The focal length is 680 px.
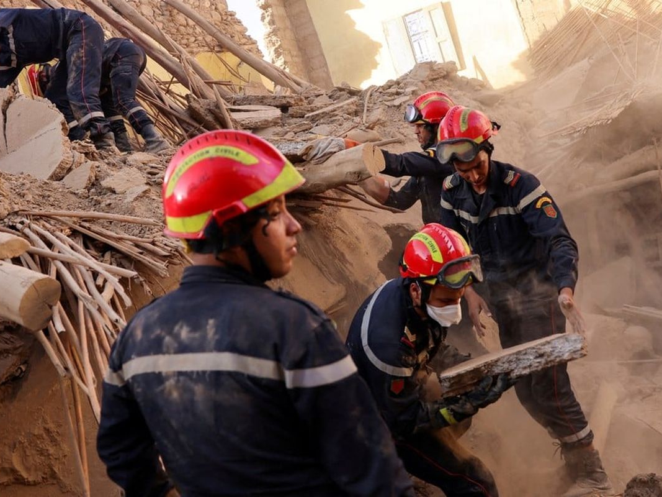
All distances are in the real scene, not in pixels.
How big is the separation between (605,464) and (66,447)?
11.1 feet

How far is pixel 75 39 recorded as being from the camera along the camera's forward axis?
238 inches

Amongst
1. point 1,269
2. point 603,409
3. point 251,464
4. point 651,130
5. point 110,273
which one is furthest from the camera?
point 651,130

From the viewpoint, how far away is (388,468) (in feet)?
5.55

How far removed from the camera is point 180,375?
1.71 m

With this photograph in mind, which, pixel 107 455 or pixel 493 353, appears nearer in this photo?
pixel 107 455

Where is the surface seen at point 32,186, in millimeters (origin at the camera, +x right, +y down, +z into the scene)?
(-1834, -380, 4229)

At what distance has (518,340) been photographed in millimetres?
4426

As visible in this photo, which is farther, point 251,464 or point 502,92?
point 502,92

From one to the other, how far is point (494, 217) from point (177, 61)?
15.8 feet

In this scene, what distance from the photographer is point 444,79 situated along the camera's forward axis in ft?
30.8

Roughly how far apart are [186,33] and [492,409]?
917cm

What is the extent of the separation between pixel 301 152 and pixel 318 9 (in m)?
13.8

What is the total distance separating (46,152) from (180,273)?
1.59m

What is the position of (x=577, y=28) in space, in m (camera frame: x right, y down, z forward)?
(4.69, -4.17, 12.96)

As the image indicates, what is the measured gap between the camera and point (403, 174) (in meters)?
4.87

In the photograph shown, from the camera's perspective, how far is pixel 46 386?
134 inches

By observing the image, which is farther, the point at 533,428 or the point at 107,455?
the point at 533,428

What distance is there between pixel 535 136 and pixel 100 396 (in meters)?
7.32

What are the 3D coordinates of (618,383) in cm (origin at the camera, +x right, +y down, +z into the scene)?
(243, 113, 576)

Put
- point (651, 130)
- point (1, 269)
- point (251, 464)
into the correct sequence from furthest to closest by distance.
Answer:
point (651, 130) > point (1, 269) > point (251, 464)

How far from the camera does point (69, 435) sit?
3388mm

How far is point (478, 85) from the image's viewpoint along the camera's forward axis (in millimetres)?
9590
